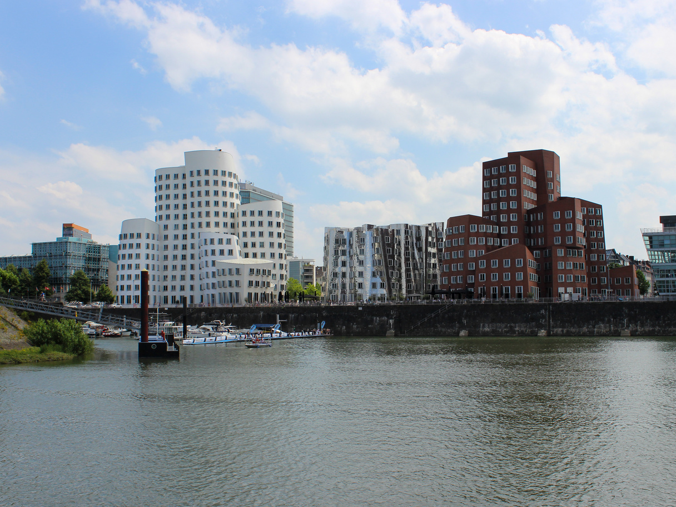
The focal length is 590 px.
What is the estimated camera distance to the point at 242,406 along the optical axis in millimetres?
42231

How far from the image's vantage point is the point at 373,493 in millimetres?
23103

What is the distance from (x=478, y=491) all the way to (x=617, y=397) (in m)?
25.3

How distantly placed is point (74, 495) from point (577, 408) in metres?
31.1

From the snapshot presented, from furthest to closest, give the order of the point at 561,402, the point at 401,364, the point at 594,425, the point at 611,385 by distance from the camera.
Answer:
the point at 401,364 > the point at 611,385 > the point at 561,402 > the point at 594,425

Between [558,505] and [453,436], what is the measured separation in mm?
10352

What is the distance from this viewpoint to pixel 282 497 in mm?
22950

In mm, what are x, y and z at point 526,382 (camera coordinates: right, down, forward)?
(16813, 11495, 51591)

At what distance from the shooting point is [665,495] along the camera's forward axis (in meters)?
22.4

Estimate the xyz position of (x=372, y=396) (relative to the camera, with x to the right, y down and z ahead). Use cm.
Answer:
(268, 1111, 4547)

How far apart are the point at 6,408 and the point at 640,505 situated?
38582 millimetres

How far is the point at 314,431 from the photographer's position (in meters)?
33.8

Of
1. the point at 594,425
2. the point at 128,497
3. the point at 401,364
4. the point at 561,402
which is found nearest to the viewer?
the point at 128,497

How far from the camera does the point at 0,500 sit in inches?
907

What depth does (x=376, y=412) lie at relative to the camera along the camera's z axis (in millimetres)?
38853

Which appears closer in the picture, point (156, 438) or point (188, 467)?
point (188, 467)

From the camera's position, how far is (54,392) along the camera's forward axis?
47.8 meters

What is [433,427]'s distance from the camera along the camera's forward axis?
34138mm

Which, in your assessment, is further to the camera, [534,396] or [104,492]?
[534,396]

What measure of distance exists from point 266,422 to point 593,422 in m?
20.0

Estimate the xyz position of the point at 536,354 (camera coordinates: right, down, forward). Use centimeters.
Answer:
(2632, 1349, 7670)

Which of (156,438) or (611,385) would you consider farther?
(611,385)

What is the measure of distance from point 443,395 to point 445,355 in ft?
112
